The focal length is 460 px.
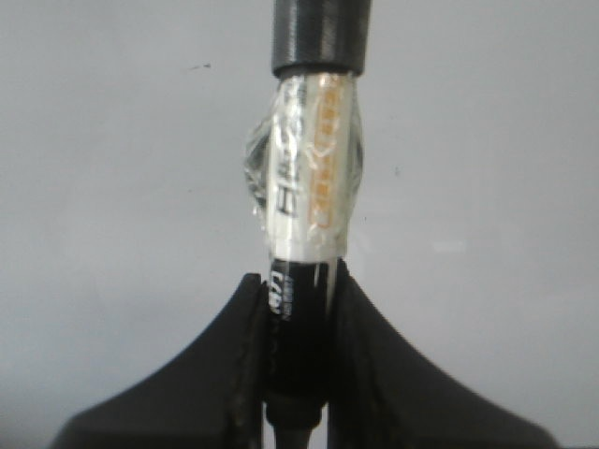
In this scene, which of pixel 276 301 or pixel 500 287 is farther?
pixel 500 287

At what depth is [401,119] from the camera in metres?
0.217

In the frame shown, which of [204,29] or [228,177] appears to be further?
[228,177]

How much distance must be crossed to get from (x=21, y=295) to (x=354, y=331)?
24.6cm

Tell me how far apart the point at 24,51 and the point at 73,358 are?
0.189 m

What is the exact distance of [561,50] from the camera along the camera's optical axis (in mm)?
203

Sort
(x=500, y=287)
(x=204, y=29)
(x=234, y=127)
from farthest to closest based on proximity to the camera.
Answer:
(x=500, y=287), (x=234, y=127), (x=204, y=29)

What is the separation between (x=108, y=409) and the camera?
2.43 inches

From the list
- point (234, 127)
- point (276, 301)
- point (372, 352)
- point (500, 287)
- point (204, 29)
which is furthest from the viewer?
point (500, 287)

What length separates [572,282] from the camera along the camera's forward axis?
0.877 feet

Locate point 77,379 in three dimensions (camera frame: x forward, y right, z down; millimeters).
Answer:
(301, -145, 114)

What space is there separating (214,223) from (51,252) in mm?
92

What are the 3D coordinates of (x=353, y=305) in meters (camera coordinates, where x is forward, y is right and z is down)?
(0.101, 0.012, 0.022)

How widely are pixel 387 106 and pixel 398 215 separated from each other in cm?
6.1

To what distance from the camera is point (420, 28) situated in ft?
0.647

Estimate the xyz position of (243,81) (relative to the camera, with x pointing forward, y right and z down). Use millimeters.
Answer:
(207, -25, -55)

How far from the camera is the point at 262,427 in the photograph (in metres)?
0.094

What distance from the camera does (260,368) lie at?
0.094 meters

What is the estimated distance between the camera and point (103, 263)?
256mm

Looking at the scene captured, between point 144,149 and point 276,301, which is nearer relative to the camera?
point 276,301

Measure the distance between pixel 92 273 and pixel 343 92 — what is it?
21.5 cm

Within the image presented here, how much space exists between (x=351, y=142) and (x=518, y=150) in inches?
6.18

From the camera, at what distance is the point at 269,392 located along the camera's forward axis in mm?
108
